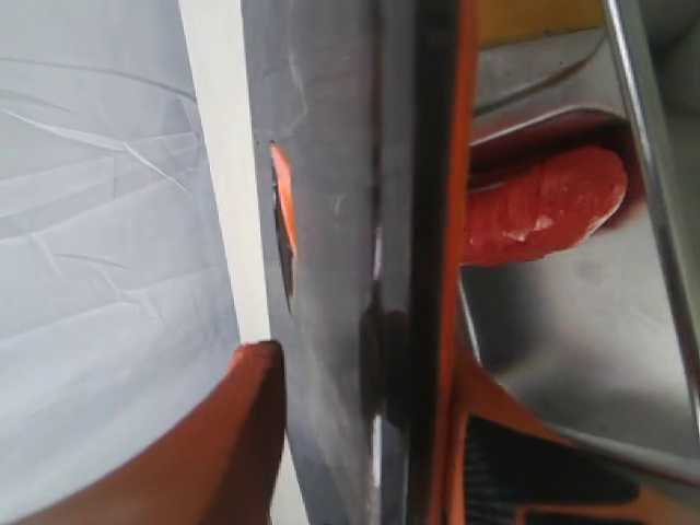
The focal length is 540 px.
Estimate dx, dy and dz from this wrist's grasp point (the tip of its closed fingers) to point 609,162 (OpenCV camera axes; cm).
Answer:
(7.4, -5.4, 3.8)

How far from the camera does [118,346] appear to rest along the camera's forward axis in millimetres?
590

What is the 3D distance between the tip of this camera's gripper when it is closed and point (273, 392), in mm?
22

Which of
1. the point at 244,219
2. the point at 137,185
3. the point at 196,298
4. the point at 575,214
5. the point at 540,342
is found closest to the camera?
the point at 575,214

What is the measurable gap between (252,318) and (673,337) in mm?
412

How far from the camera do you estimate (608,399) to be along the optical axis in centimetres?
19.2

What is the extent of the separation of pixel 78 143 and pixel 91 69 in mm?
72

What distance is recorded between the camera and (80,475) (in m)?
0.60

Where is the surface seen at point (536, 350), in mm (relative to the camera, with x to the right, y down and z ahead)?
(75, 45, 217)

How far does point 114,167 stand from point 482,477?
547 millimetres

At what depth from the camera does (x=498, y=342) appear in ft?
0.77

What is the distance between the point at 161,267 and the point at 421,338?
55.3cm

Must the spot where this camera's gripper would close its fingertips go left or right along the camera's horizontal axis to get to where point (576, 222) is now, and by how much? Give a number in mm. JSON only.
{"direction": "right", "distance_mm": 66}

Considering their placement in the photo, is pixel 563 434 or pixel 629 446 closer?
pixel 629 446

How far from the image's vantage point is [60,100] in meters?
0.51

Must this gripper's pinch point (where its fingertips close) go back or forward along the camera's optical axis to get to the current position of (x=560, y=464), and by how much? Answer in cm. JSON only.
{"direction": "back", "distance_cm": 4.9}

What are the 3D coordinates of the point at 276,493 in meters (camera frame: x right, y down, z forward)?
(-0.080, 0.281, 0.596)

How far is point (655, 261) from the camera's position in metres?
0.17

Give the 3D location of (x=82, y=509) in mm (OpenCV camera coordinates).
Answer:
(-30, 30, 61)

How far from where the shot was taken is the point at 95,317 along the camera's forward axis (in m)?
0.57

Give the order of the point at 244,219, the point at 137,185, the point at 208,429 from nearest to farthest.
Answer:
the point at 208,429
the point at 244,219
the point at 137,185

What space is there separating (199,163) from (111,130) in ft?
0.30

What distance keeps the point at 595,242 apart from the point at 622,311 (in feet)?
0.08

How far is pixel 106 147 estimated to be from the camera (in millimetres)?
541

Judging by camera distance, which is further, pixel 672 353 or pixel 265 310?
pixel 265 310

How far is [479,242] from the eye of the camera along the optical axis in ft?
0.61

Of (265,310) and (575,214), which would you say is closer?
(575,214)
